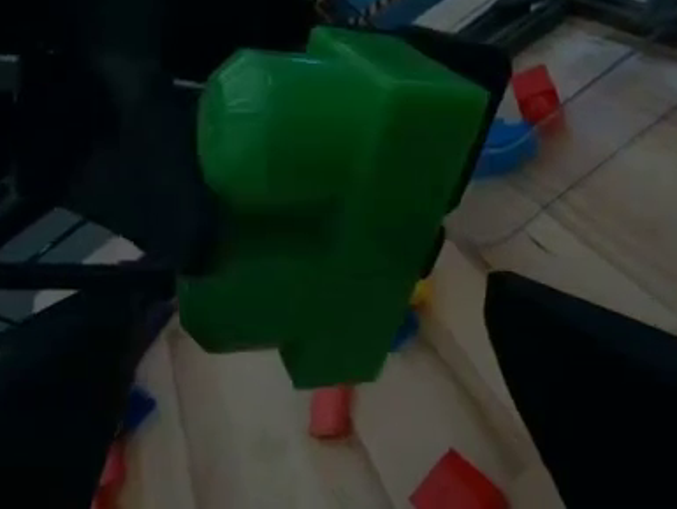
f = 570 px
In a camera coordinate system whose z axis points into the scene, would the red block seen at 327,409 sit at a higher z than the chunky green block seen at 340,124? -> Yes.
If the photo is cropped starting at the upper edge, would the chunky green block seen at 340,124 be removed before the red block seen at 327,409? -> Yes.
